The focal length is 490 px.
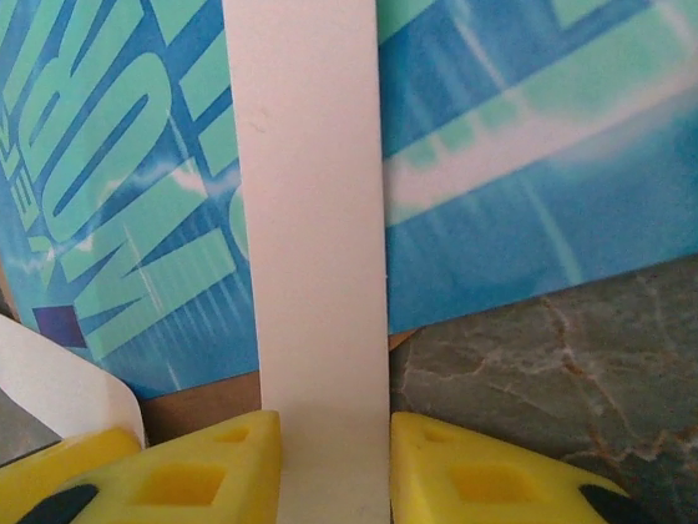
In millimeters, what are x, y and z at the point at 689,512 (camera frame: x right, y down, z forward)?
(45, 33, 65)

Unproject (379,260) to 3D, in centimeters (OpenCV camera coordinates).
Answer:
(0.5, 0.0, 8.4)

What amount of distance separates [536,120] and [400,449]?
0.181 feet

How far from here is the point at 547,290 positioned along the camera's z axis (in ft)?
0.23

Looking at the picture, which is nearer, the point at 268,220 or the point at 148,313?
the point at 268,220

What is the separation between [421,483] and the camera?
0.224 feet

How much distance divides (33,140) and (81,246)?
47 mm

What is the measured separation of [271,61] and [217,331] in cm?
6.9

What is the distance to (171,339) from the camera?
0.457ft

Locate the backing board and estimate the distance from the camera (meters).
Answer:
(200, 406), 0.139 meters

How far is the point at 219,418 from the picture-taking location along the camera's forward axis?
0.438 ft

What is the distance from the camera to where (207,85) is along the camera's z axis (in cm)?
10.4

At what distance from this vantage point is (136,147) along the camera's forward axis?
0.423 ft

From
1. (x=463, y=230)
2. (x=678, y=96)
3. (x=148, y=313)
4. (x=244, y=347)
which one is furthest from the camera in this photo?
(x=148, y=313)

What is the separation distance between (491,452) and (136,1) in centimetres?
12.4

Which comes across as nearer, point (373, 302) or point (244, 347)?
point (373, 302)

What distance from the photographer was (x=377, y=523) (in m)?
0.10

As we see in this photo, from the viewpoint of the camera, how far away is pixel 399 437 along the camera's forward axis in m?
0.08
